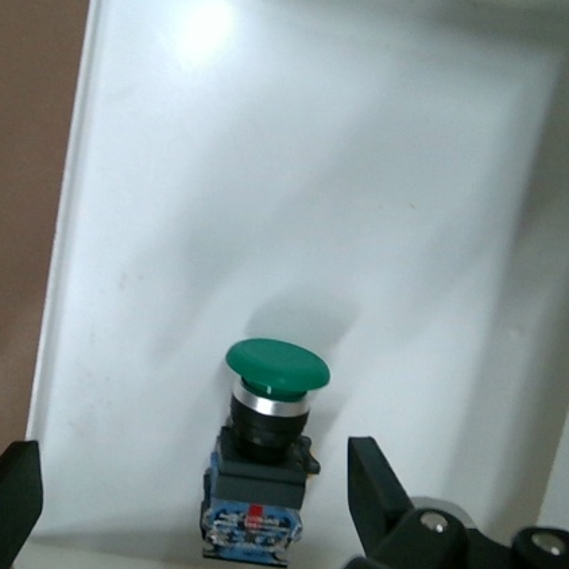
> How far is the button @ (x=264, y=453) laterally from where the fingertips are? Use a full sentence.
Lining my fingers up with the button @ (x=264, y=453) takes a sideways move of 2.4 centimetres to the right.
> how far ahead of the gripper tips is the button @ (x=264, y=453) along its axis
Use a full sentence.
The gripper's remaining advance to be level with the button @ (x=264, y=453) is 2.1 centimetres.
